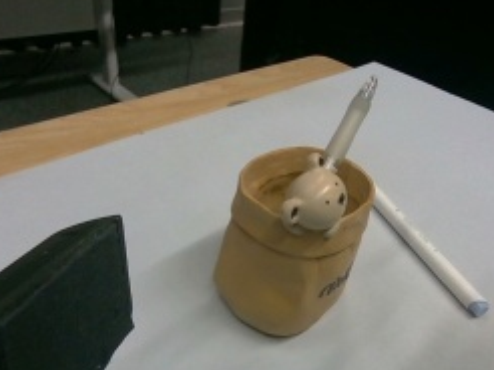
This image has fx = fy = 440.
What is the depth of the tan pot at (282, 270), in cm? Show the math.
Actual size: about 6.9 cm
Edges: (229, 224), (355, 258)
Size in pixels = sqrt((355 - 229)^2 + (258 - 224)^2) = 131 px
Depth = focal length * actual size / size in pixels = 440 * 6.9 / 131 = 23.2 cm
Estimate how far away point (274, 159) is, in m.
0.25
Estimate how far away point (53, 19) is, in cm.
150.7
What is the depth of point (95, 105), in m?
1.65
